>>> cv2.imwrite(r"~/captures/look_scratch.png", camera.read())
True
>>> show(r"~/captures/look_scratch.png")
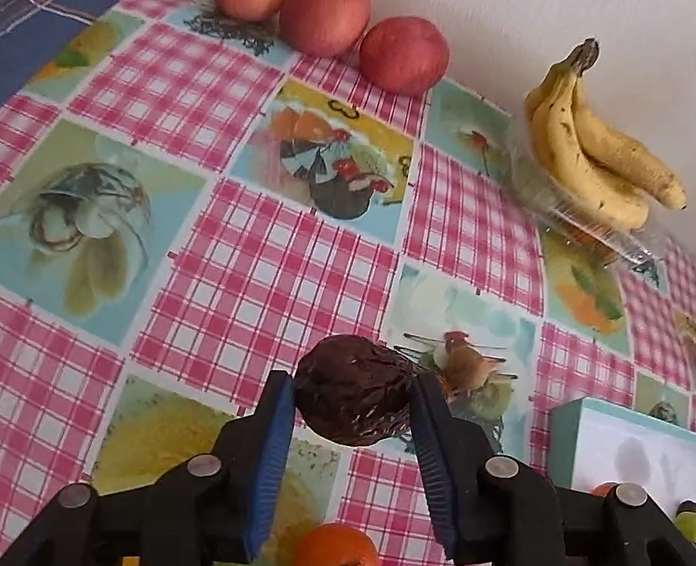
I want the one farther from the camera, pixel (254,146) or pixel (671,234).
Pixel (671,234) sits farther back.
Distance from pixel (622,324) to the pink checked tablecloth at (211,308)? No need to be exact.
Best guess: 34 centimeters.
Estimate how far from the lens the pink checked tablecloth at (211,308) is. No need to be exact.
22 centimeters, roughly.
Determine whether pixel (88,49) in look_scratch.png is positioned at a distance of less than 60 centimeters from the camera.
yes
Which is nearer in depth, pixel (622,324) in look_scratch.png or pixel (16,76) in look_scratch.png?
That's pixel (16,76) in look_scratch.png.
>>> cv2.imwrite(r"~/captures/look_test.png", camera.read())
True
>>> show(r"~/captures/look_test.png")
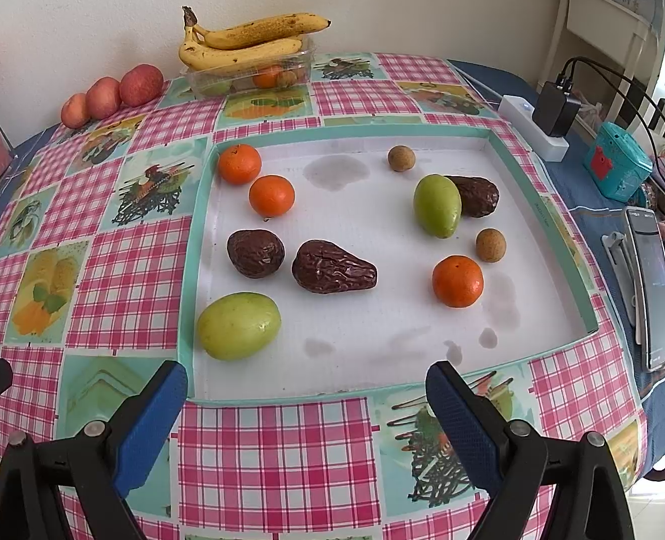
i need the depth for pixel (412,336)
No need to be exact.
Approximately 19 centimeters.
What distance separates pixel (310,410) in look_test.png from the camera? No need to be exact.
I'd estimate 17 centimeters.
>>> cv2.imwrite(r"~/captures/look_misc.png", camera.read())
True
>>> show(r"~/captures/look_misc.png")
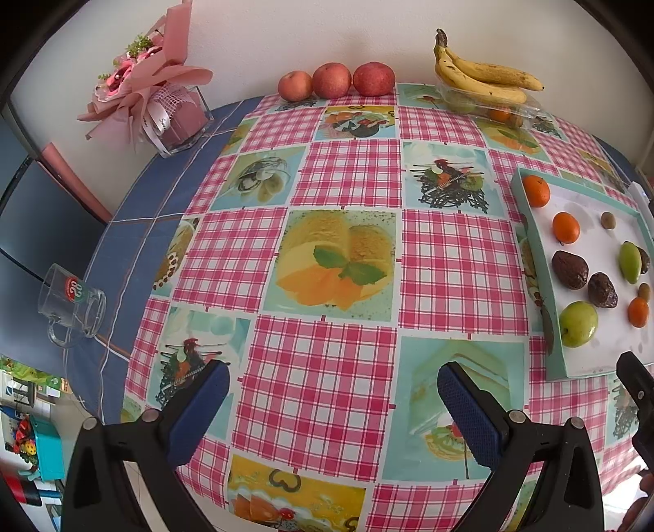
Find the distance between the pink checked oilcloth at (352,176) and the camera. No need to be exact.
It's about 27 centimeters away.
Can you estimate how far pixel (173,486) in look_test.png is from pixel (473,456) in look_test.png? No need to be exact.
~18 centimeters
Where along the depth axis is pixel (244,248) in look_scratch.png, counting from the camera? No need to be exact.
24 centimeters.
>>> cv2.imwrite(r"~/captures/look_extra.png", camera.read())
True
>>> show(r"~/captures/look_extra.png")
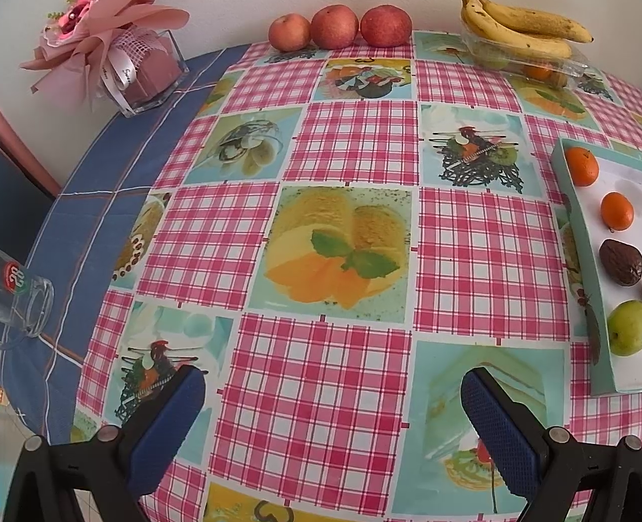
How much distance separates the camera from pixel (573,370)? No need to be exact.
Around 15 centimeters.
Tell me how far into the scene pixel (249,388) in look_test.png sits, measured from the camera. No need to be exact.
18 centimeters.
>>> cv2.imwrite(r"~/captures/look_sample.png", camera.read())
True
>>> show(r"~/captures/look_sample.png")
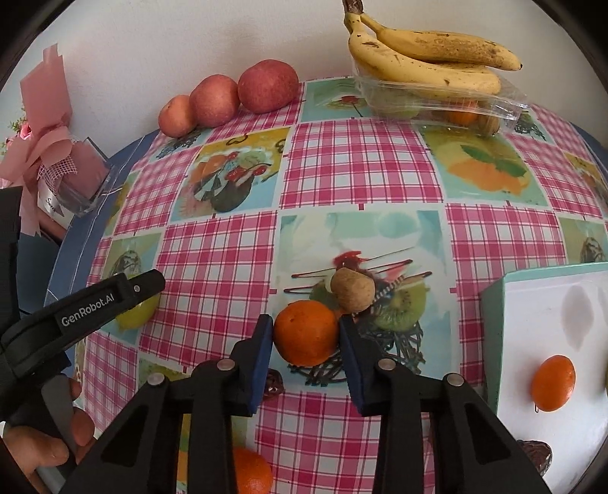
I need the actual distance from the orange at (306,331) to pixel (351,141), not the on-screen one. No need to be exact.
About 17 centimeters.
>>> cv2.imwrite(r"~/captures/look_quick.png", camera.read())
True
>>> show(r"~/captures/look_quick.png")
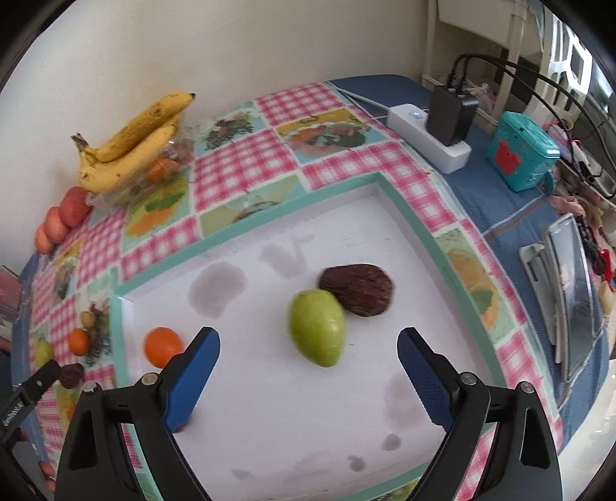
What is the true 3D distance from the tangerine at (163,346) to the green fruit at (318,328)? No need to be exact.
My estimate is 12 centimeters.
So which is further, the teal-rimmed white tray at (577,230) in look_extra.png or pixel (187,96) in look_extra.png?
pixel (187,96) in look_extra.png
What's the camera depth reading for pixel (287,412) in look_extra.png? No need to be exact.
Somewhere near 18 centimeters.
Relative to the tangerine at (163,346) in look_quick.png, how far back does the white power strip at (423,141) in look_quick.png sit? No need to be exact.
The gap is 7 centimeters.
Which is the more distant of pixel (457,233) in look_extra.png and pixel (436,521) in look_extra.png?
Pixel (457,233) in look_extra.png is more distant.
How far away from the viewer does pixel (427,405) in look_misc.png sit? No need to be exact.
16 centimeters.
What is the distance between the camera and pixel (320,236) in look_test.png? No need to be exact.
I'd estimate 23 centimeters.
